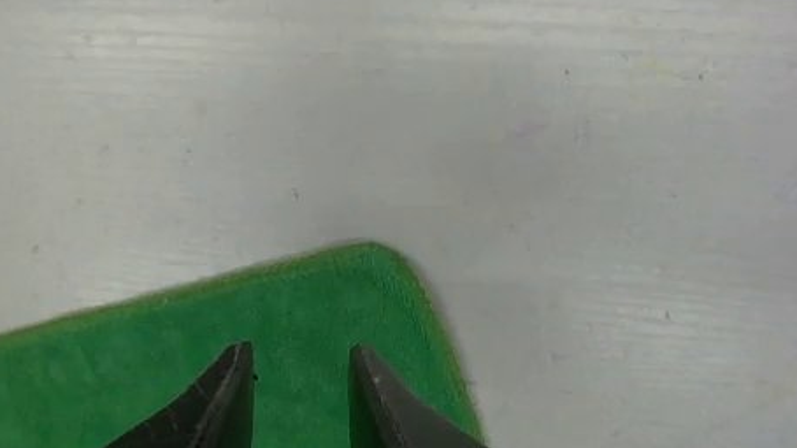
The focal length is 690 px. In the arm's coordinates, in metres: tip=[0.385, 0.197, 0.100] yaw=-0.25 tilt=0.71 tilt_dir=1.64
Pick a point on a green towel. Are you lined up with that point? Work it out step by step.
Green towel: at (20, 404)
Going straight down, the gripper lands at: (365, 279)
Offset right in the image ≈ -0.136 m
Offset up in the image ≈ -0.058 m
Image right, in the arm's axes = (cos(yaw), sin(yaw)) = (cos(-0.25), sin(-0.25)) = (0.969, -0.247)
Image up, in the arm's axes = (-sin(yaw), cos(yaw)) = (0.247, 0.969)
Move = offset right × image right + offset up × image up = -0.136 × (0.969, -0.247) + (-0.058) × (0.247, 0.969) = (-0.146, -0.023) m
New position = tip + move = (0.385, 0.197) + (-0.146, -0.023) = (0.239, 0.174) m
Distance to move = √((-0.146)² + (-0.023)²) = 0.148 m
Lined up (within 0.02 m)? 0.148 ≥ 0.02, so no
